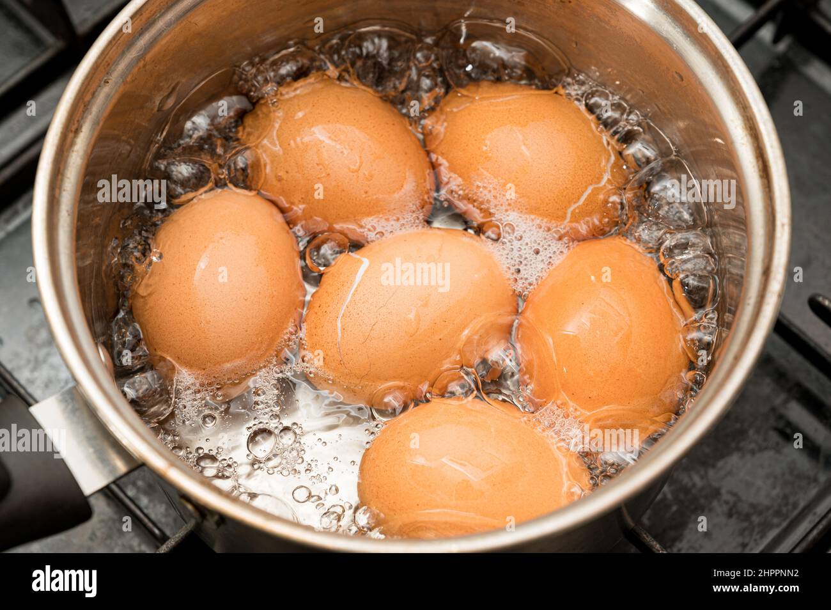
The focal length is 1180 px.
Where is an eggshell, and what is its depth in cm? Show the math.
Location: (465, 471)
Edges: (360, 473), (584, 468)
Apparent span = √((584 - 360)² + (473 - 468)²) = 224 px
True span ≈ 5.5 cm
Depth = focal length · true span / apparent span = 1180 · 5.5 / 224 = 29.0 cm
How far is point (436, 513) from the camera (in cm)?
28.5
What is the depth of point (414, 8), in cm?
34.7
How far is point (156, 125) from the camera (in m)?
0.334
